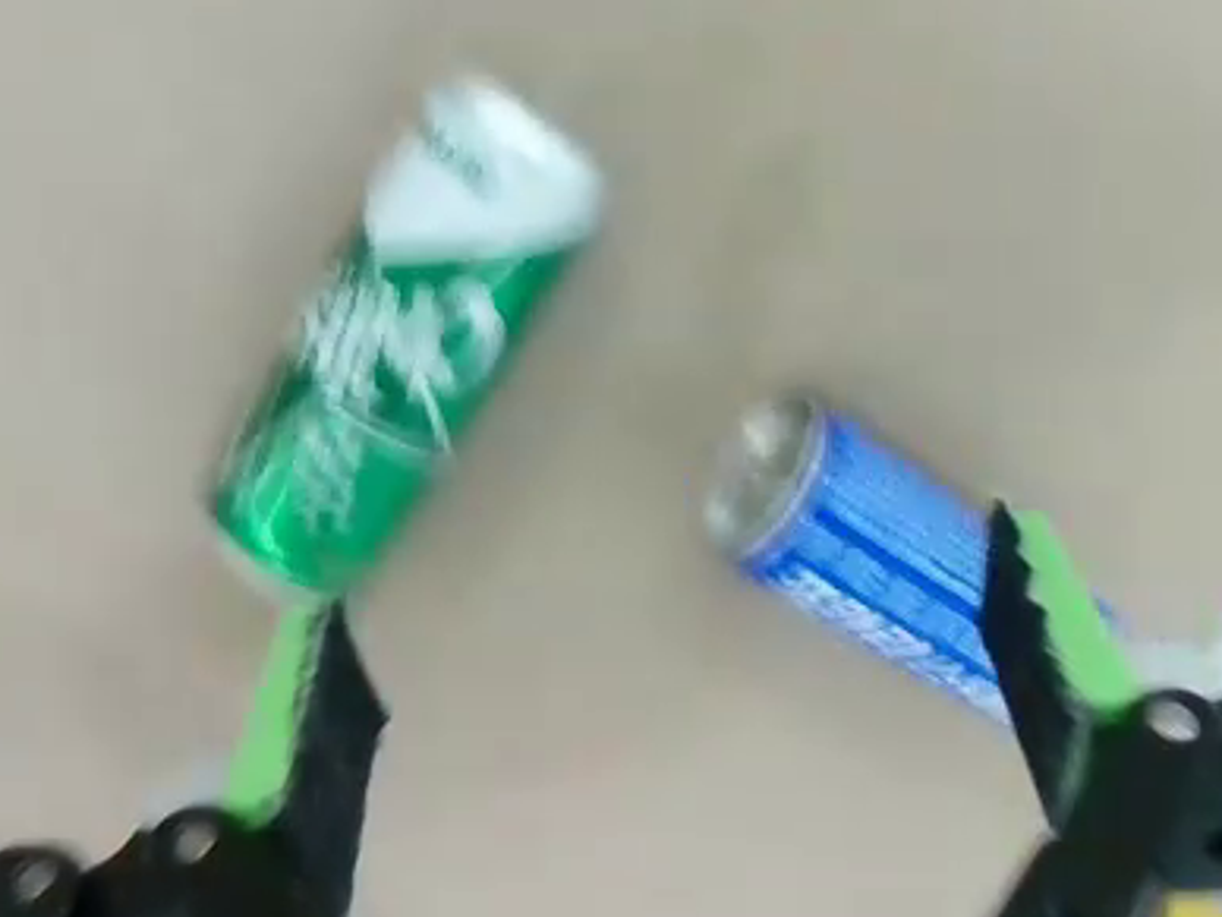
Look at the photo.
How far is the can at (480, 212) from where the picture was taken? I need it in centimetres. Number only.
27
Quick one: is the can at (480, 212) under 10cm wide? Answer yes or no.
Yes.
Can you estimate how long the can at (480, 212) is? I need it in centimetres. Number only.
14
